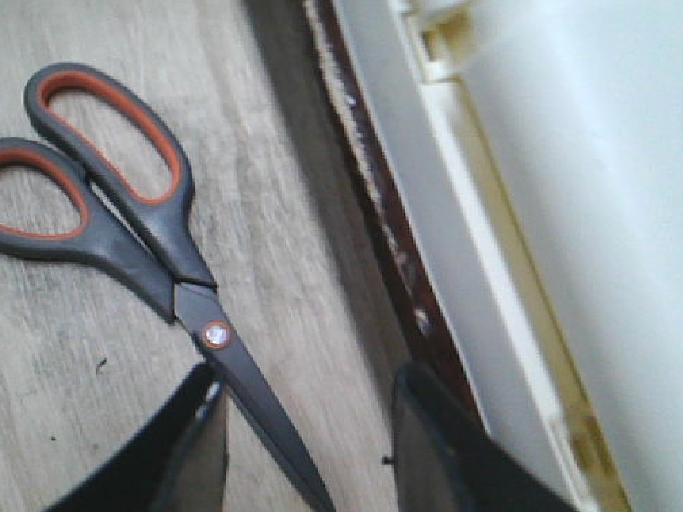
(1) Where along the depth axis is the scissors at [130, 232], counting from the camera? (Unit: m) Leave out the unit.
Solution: 0.255
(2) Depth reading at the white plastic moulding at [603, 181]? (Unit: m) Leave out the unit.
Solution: 0.168
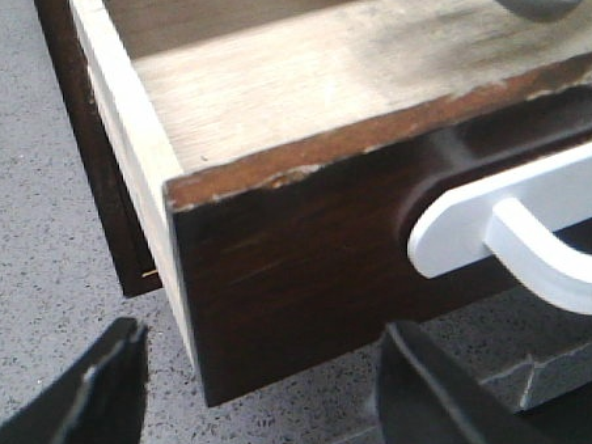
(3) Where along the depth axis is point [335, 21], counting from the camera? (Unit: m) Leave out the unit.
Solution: 0.309
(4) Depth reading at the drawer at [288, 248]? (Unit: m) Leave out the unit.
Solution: 0.141
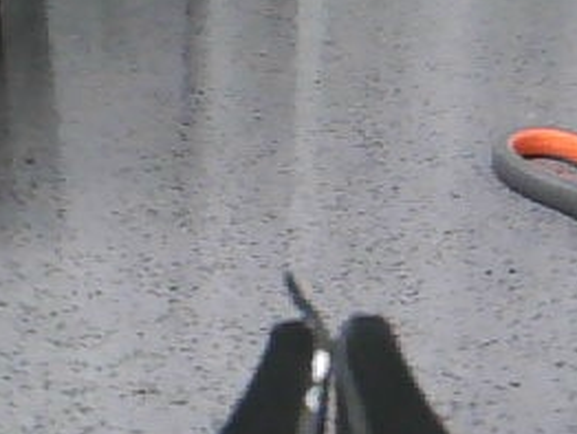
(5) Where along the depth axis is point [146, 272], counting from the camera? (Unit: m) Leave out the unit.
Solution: 0.318
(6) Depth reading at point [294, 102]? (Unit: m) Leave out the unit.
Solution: 0.437
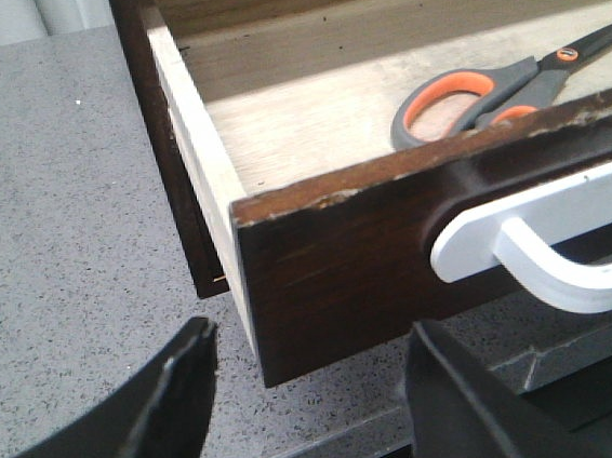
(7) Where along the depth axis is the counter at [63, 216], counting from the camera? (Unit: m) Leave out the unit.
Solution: 0.420
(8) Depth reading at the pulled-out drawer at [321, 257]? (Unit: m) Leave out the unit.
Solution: 0.140
